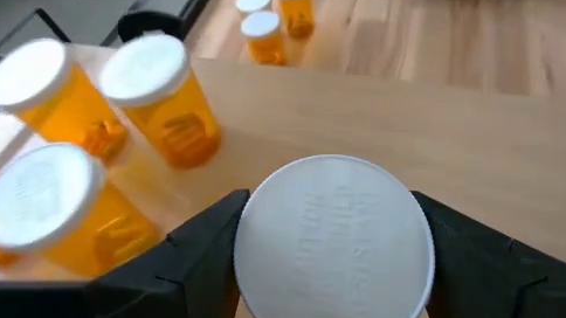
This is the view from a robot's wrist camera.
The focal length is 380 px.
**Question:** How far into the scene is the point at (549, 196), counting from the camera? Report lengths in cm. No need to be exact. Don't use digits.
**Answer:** Eighteen centimetres

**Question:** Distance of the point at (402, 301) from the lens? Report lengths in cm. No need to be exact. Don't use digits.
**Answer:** Eight centimetres

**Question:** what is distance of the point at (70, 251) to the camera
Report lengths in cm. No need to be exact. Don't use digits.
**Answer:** Fifteen centimetres

